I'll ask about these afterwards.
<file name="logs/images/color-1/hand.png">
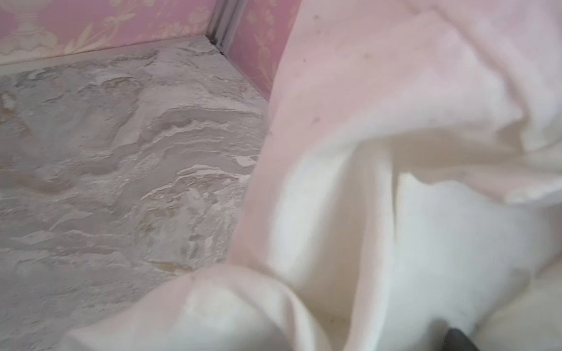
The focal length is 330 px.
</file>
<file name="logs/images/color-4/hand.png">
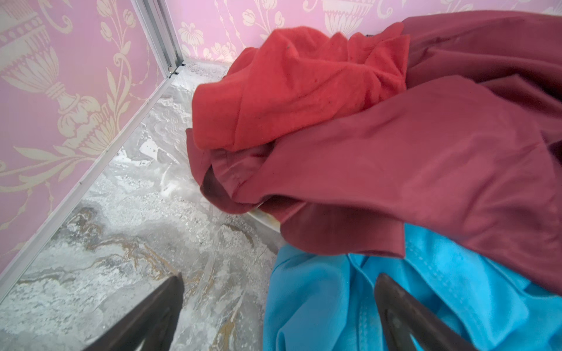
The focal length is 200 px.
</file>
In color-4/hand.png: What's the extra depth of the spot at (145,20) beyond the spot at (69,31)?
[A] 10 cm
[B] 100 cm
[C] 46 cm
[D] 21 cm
A
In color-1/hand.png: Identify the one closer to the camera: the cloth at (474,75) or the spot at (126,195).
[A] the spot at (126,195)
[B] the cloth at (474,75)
B
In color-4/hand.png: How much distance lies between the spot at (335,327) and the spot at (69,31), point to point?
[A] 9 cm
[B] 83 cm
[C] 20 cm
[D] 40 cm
D
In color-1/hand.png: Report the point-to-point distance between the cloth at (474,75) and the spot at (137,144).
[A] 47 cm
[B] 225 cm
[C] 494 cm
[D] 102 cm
A
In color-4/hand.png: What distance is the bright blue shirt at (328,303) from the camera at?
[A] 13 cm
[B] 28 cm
A
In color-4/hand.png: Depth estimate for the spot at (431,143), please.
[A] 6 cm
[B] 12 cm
B
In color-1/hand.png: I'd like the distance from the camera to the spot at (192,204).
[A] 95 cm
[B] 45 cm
B
